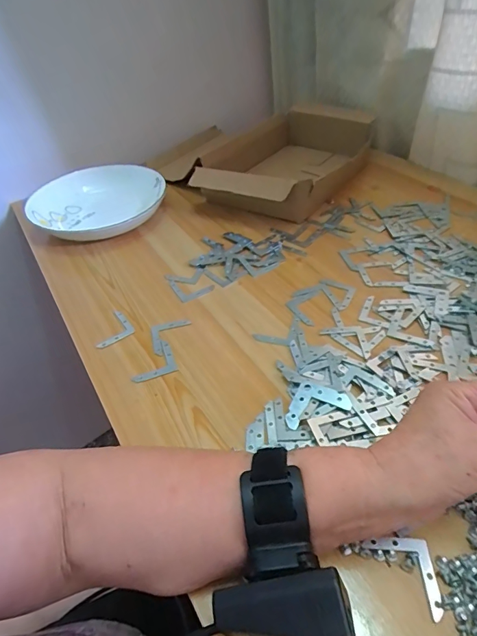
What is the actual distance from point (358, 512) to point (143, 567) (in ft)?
0.413

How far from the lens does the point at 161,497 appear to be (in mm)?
225

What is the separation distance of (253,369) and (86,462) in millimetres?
167

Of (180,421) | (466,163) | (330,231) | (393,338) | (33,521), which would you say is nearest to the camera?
(33,521)

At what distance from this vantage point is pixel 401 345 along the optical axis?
1.220ft

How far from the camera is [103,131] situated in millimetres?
645

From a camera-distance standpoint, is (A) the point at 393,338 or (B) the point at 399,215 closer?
(A) the point at 393,338

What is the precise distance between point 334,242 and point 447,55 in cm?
32.2

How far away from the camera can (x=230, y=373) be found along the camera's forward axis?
1.186 feet

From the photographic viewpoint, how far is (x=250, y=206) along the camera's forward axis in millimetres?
593

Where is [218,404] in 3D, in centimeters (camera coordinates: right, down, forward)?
(-1.7, 7.6, 34.1)

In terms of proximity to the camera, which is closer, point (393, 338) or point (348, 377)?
point (348, 377)

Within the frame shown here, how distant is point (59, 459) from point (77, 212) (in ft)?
1.746

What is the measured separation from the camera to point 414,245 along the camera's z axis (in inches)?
19.70

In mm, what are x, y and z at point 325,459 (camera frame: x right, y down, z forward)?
(51, 82, 225)

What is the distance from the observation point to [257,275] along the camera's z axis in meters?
0.478

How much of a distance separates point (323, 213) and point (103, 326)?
0.361 metres

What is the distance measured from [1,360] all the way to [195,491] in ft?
2.071

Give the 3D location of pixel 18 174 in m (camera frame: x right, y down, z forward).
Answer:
(-0.392, -0.256, 0.688)

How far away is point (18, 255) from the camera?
566mm

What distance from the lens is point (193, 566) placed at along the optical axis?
22.0 cm

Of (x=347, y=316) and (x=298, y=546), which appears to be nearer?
(x=298, y=546)

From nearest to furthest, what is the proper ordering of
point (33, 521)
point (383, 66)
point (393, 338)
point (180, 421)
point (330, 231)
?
point (33, 521) < point (180, 421) < point (393, 338) < point (330, 231) < point (383, 66)
